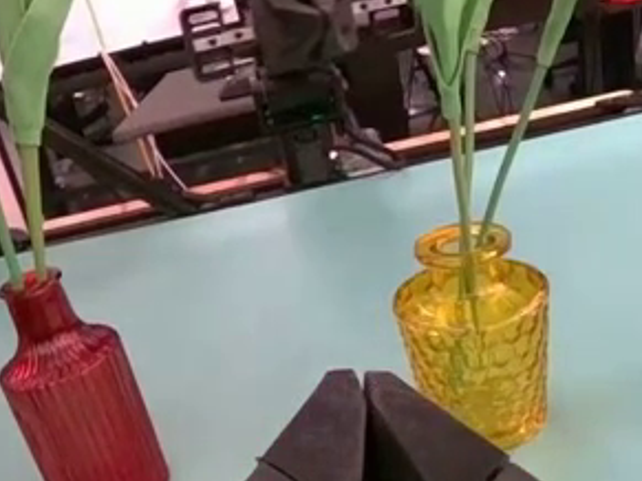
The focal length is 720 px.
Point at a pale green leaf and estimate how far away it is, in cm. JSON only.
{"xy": [34, 56], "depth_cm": 27.6}
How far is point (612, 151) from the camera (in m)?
0.673
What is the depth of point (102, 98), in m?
3.374
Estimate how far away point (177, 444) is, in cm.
40.5
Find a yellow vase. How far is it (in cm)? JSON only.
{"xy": [471, 329], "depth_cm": 31.4}
